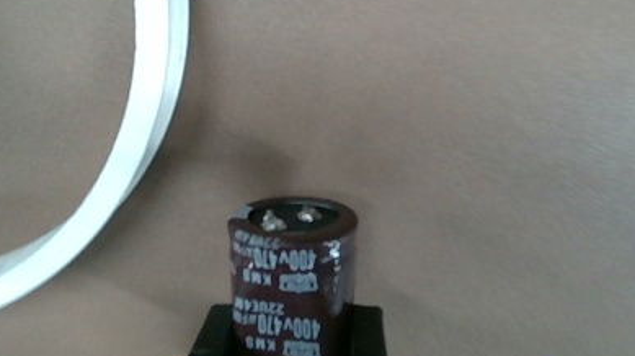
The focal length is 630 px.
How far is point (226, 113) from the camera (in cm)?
16.8
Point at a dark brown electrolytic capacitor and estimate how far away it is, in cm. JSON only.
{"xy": [293, 301], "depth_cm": 14.0}
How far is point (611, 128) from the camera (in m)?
0.171
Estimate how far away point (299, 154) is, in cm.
17.1
